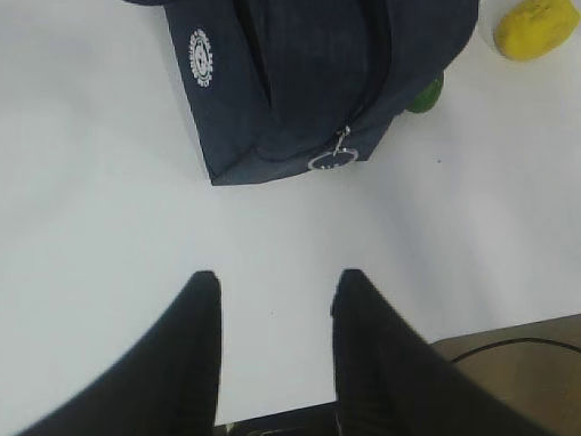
Query: How long is a straight line from the fingertips to the white round logo seen at [201, 50]?
(a) 0.18 meters (b) 0.27 meters
Result: (b) 0.27 meters
Query: Looking at this photo, what's the depth of the bag seen at [315, 18]?
(a) 0.04 meters (b) 0.14 meters (c) 0.07 meters (d) 0.25 meters
Result: (d) 0.25 meters
Query: Which way and how far, horizontally and vertically, to line the fingers up with the bag seen at [315, 18]?
(a) 0.02 meters to the right; 0.04 meters down (b) 0.02 meters to the right; 0.04 meters up
Result: (b) 0.02 meters to the right; 0.04 meters up
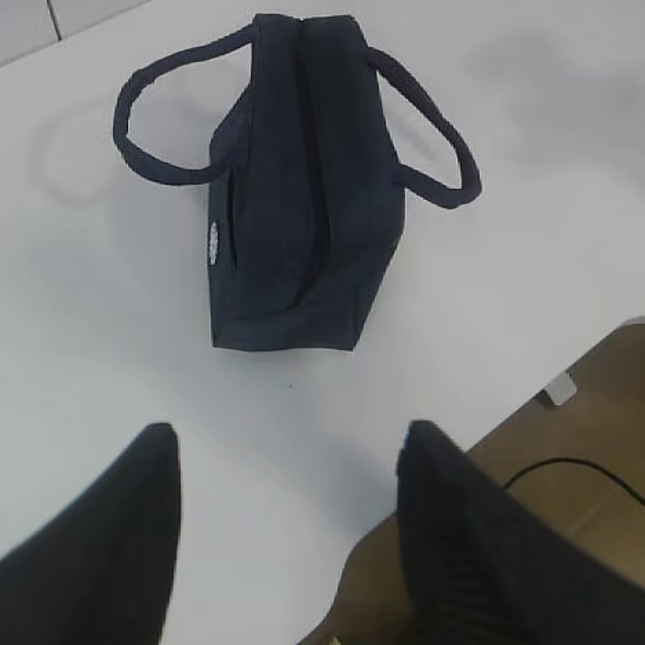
Query: How long is a straight line from the fingertips to the padded handle seen at [145, 163]?
(a) 0.36 meters (b) 0.56 meters (c) 0.23 meters
Result: (a) 0.36 meters
Query: Looking at this photo, what's the depth of the bag seen at [308, 177]?
(a) 0.45 meters (b) 0.22 meters
Result: (a) 0.45 meters
